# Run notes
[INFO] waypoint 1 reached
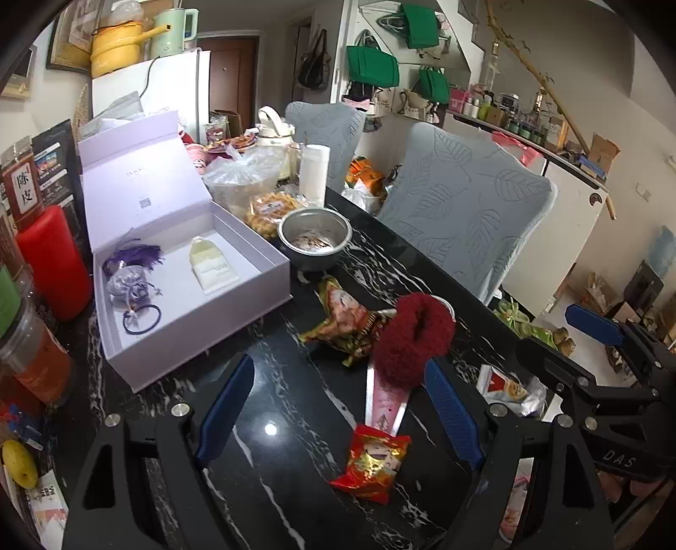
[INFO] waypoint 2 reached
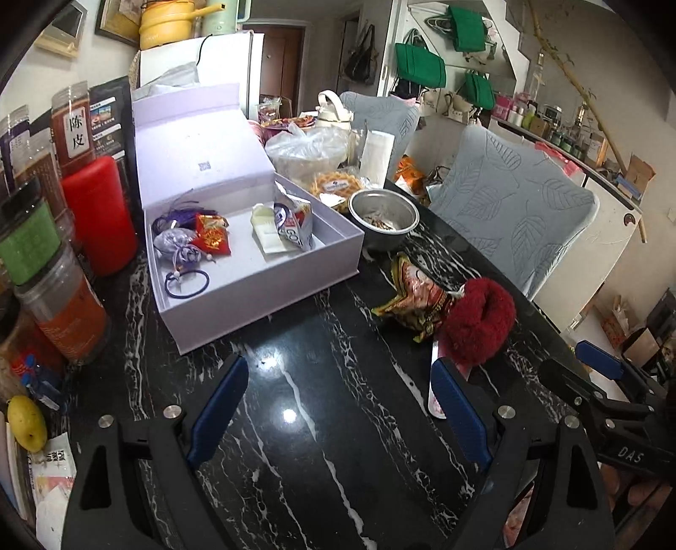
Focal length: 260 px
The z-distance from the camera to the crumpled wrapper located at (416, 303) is 0.23 m.
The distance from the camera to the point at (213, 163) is 0.35 m.
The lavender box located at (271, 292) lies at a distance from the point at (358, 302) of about 0.10 m.
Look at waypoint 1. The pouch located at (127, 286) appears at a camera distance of 0.25 m.
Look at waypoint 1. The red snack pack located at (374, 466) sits 0.16 m from the camera.
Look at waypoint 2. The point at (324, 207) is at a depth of 0.32 m.
